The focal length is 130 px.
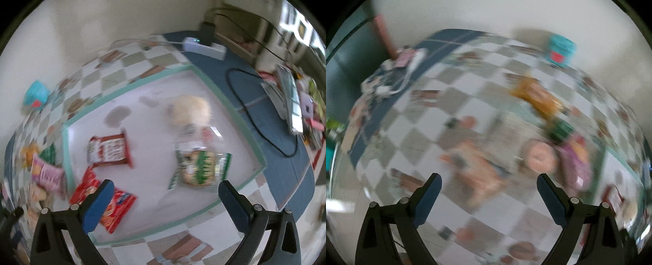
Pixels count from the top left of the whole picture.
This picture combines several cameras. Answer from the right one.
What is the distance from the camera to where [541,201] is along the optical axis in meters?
0.180

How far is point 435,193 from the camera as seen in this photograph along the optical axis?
9.1cm

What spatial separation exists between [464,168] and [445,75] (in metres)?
0.247

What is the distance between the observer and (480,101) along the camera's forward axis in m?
0.246

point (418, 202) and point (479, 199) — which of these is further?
point (479, 199)

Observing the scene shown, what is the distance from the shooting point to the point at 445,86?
264 millimetres

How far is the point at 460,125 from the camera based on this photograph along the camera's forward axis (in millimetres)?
229

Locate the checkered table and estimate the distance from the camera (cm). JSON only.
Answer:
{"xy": [428, 130], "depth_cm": 22.6}

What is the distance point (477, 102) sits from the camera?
246 mm

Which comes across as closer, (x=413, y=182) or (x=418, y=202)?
(x=418, y=202)

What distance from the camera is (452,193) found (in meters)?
0.186

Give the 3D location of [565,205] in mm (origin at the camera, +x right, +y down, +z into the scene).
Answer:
(50, 42, 63)

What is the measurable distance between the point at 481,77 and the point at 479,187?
0.784 ft

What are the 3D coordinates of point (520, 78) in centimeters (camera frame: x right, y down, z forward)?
(7.7, -15.0, 27.1)

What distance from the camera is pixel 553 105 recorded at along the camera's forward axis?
20.1cm

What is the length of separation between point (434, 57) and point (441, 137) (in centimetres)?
29.3

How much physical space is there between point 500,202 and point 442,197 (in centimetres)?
9.5

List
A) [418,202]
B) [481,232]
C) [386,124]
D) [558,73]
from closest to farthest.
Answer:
1. [418,202]
2. [481,232]
3. [386,124]
4. [558,73]
